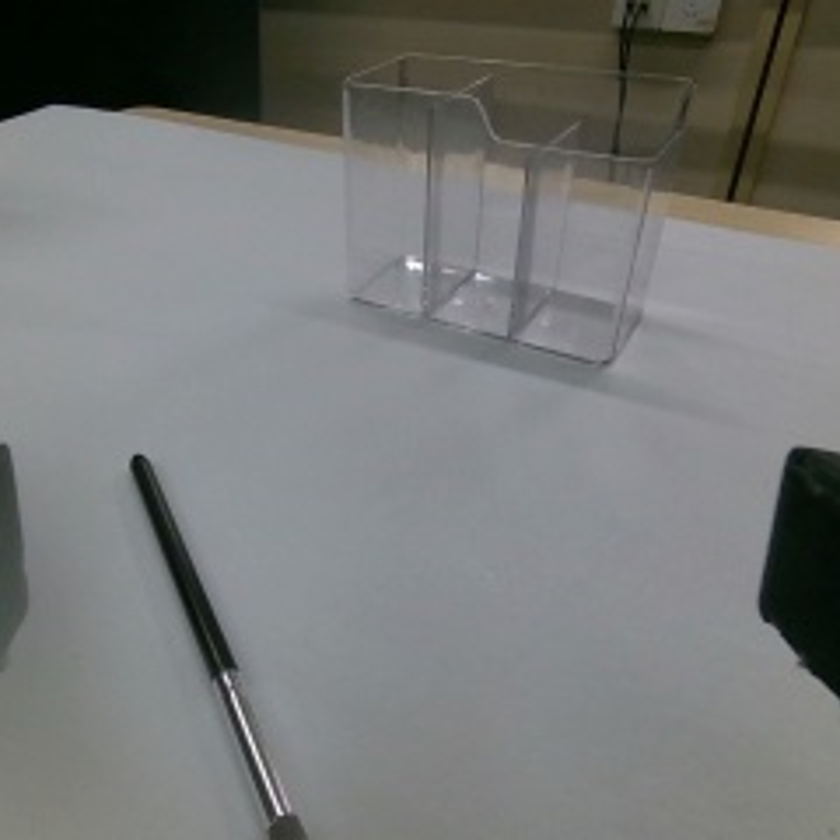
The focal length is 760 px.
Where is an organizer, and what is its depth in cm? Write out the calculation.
Pixel: (509, 155)
Edges: (348, 194), (659, 222)
Size in the image = √((659 − 348)² + (222 − 194)²) = 312 px
Physical size ≈ 12.7 cm
Distance from the camera = focal length × physical size / size in the image = 760 × 12.7 / 312 = 30.9 cm
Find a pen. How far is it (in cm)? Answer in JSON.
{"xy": [253, 743], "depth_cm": 18.4}
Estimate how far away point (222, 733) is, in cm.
18.9
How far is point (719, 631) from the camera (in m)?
0.21
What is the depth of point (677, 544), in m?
0.23
